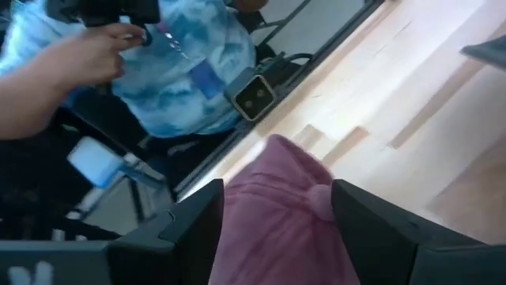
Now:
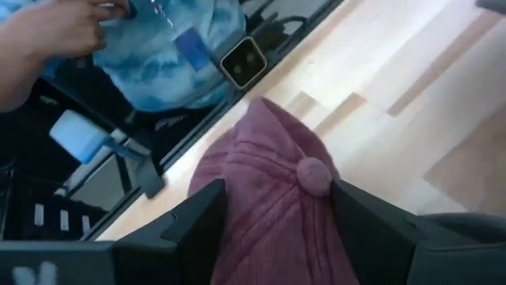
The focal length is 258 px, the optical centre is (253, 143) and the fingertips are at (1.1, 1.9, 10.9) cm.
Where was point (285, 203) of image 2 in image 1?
[296, 230]
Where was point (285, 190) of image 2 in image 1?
[297, 217]
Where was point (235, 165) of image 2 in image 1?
[250, 196]
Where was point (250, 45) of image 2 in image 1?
[260, 82]
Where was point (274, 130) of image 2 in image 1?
[287, 162]
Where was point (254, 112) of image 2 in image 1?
[269, 148]
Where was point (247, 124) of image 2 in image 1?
[262, 158]
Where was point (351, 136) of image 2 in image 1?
[356, 167]
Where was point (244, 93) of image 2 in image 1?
[255, 123]
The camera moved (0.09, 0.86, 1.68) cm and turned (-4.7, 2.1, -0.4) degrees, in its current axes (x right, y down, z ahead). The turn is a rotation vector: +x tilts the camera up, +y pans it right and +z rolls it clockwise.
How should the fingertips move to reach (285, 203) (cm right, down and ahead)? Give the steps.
In image 1: (296, 230)
Lens distortion: small
Without the rotation = (296, 230) rotated by (4.7, -2.1, 0.4) degrees = (285, 207)
Shift in y = 207 − 203 = 4 px, too small to triangulate
Estimated depth ≈ 9.7 cm
Right of the camera = (x − centre x) × depth / focal length = (285 − 253) × 9.7 / 258 = 1.2 cm
Down from the camera = (y − centre y) × depth / focal length = (203 − 143) × 9.7 / 258 = 2.3 cm
Offset = (right, down, depth) − fingertips = (1.2, 2.3, 9.7) − (1.1, 1.9, 10.9) = (0.1, 0.4, -1.2) cm
Would closing now pinch that exact spot? yes
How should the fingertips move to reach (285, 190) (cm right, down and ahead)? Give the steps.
In image 1: (297, 217)
Lens distortion: small
Without the rotation = (297, 217) rotated by (4.7, -2.1, 0.4) degrees = (286, 194)
Shift in y = 194 − 190 = 4 px, too small to triangulate
Estimated depth ≈ 9.9 cm
Right of the camera = (x − centre x) × depth / focal length = (285 − 253) × 9.9 / 258 = 1.2 cm
Down from the camera = (y − centre y) × depth / focal length = (190 − 143) × 9.9 / 258 = 1.8 cm
Offset = (right, down, depth) − fingertips = (1.2, 1.8, 9.9) − (1.1, 1.9, 10.9) = (0.1, -0.1, -1.0) cm
Would closing now pinch that exact spot? yes
